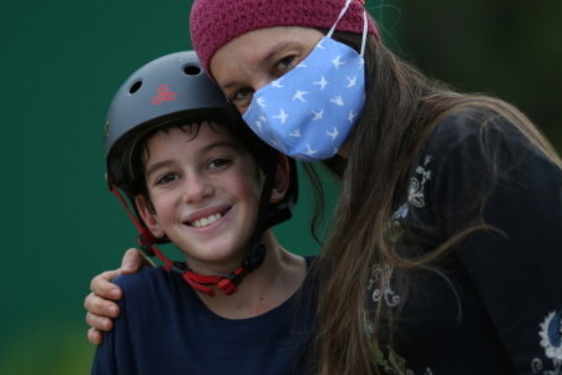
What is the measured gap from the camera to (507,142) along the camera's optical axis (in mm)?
5034

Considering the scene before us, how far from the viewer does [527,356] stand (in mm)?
4975

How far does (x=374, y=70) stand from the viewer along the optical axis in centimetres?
575

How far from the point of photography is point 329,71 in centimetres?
566

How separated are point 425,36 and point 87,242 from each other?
54.4ft

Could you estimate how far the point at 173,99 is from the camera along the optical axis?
6.73 metres

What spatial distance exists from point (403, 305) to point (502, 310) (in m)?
0.30

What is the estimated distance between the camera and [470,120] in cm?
517

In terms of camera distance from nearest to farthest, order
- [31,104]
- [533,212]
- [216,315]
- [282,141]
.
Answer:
[533,212] < [282,141] < [216,315] < [31,104]

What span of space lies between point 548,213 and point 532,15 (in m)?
22.9

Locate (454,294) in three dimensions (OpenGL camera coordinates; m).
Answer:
(0.38, -0.24, -5.19)

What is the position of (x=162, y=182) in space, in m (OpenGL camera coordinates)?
(-0.35, 0.01, -6.89)

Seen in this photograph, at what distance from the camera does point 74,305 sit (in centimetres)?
1357

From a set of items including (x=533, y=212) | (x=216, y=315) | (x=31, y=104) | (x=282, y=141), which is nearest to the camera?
(x=533, y=212)

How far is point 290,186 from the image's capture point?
7227 millimetres

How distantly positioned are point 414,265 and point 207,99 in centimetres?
166

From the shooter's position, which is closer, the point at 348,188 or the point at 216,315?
the point at 348,188

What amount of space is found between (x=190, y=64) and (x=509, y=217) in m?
2.32

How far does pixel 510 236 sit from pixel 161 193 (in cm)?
208

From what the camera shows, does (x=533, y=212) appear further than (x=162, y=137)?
No

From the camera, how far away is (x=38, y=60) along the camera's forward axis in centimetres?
1354

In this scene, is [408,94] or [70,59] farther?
[70,59]

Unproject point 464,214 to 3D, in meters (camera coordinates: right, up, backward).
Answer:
(0.39, -0.06, -5.04)
